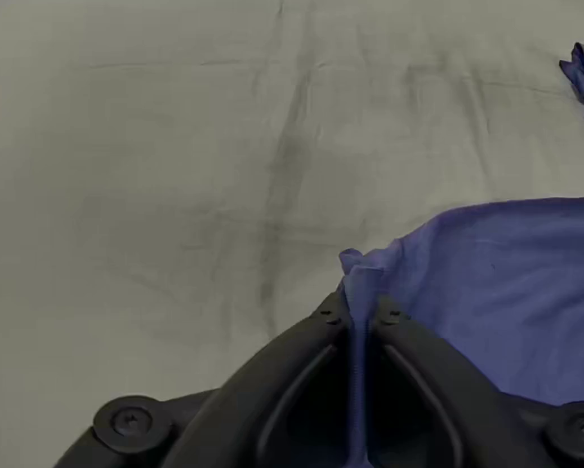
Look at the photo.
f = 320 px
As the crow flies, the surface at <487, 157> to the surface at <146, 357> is 26.1 centimetres.
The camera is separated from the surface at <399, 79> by 24.0 centimetres.
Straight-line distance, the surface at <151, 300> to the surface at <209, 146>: 10.6 centimetres.
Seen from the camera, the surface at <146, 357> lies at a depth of 15.7 centimetres.
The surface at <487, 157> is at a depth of 20.5 centimetres.
